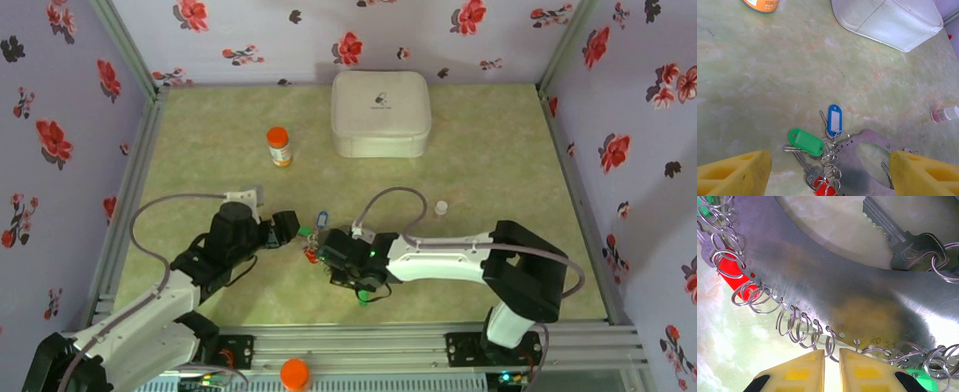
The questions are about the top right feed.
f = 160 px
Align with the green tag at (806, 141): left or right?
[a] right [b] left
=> [b] left
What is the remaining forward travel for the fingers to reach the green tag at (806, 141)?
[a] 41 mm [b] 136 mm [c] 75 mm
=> [c] 75 mm
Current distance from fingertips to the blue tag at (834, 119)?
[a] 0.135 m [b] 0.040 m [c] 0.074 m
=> [a] 0.135 m
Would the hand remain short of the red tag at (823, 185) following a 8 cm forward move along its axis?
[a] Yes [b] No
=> [b] No
